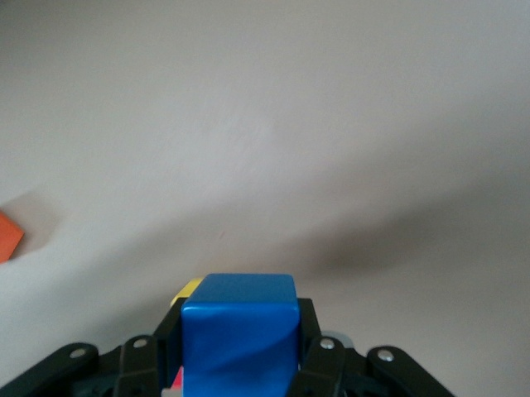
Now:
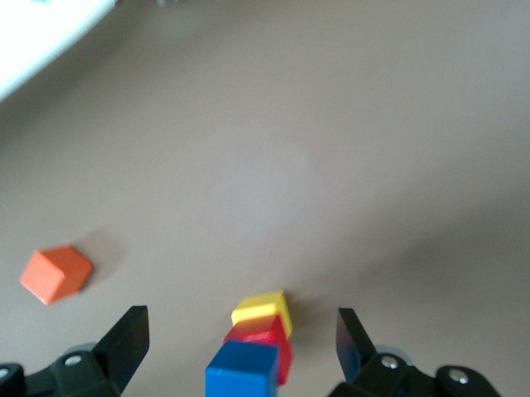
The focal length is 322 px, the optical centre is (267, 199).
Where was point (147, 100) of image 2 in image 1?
[83, 42]
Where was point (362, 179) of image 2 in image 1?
[328, 160]
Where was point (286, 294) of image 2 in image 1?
hidden
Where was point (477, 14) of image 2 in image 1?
out of view
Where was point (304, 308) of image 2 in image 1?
hidden
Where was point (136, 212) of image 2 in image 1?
[72, 178]
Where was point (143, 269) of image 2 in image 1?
[82, 240]
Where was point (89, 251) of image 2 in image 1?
[19, 217]
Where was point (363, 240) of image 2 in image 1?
[323, 228]
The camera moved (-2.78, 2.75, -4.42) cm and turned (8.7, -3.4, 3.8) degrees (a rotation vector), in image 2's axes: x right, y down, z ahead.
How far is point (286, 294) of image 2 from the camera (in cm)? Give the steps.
Match in image 1: hidden, so can't triangulate
Depth by eye ≈ 37.4 cm
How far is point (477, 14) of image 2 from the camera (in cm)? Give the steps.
Match in image 1: out of view, so can't triangulate
Depth by eye ≈ 32.3 cm
